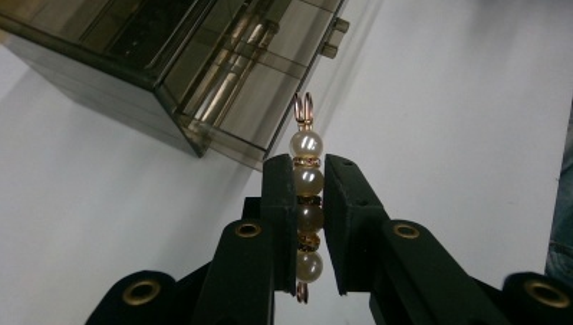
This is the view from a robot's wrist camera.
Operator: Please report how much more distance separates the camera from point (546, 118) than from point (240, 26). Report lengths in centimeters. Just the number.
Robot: 4.6
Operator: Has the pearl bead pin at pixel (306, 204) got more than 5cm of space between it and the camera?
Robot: Yes
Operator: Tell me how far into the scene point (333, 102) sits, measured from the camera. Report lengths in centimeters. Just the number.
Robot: 27.9
